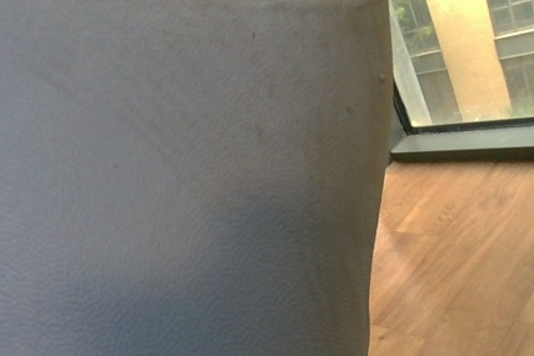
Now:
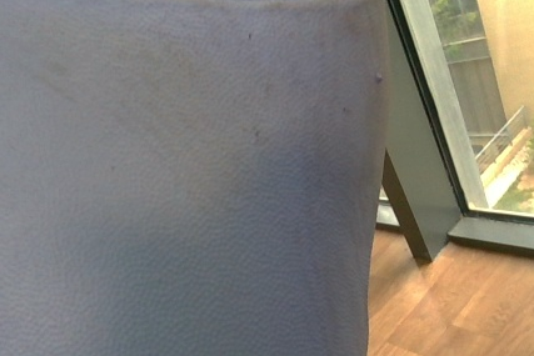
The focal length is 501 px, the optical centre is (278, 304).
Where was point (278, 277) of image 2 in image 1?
moved
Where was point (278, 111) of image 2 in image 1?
moved
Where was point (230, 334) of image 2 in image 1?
moved
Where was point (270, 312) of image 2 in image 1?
moved
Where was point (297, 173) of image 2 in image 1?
moved
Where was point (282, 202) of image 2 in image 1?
moved
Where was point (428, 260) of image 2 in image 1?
hidden
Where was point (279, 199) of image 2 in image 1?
moved
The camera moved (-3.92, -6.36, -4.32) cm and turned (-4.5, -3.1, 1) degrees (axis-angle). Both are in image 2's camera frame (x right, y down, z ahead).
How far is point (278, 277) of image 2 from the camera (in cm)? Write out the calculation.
Match in image 1: it moved, so can't triangulate
Depth by eye ≈ 6.5 cm
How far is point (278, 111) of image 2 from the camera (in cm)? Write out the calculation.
Match in image 1: it moved, so can't triangulate
Depth by eye ≈ 6.3 cm
